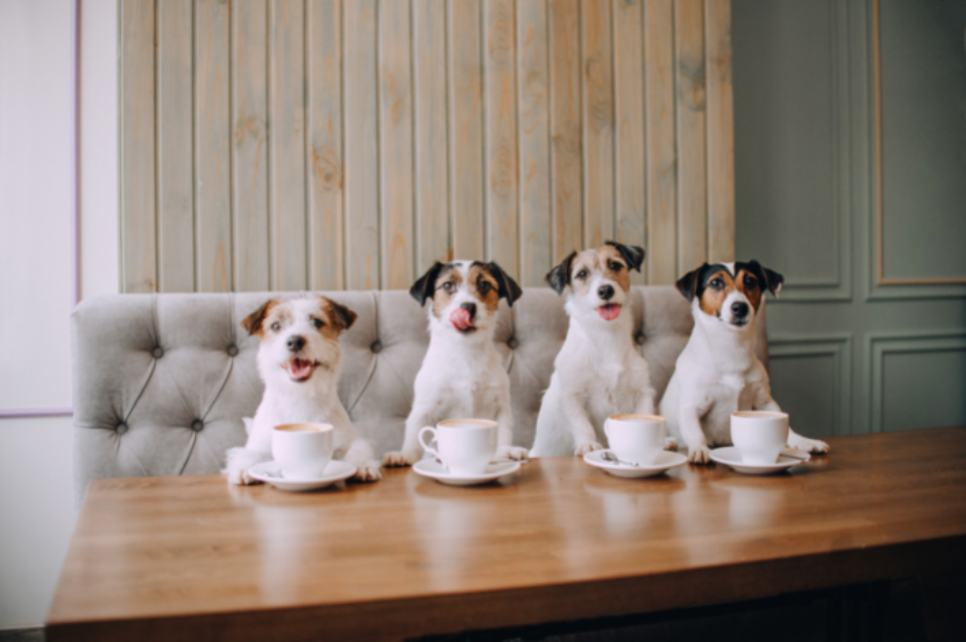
What distance separates the dog at column 593, row 353 from the camera? Answer in feet. Reply in plain English.
It's 4.0 feet away.
Checking: how far is the white saucer at column 301, row 484 from my camera right now? Answer in feet. Reply in plain English.
I'd estimate 2.9 feet.
For this image, determine the depth of the white coffee cup at column 462, row 445. Answer in feet. Reply in plain English.
Depth: 3.0 feet.
Relative to pixel column 164, row 100, how far back does pixel column 628, row 12 sit? Answer in feet. Reply in plain English.
Something like 0.7 feet.
What's the straight distance from the tufted bench at column 213, row 379 over to the white saucer at column 301, row 484? Answer in feet. Reply in plain English.
Looks like 1.6 feet.
how much behind the tufted bench at column 213, row 379 is pixel column 507, row 78
Answer in feet. Reply in plain English.
Pixel column 507, row 78 sits 0.9 feet further back.
In this picture, how far from the camera is pixel column 195, row 430? Answer in feet. Reply in plain English.
Approximately 4.2 feet.
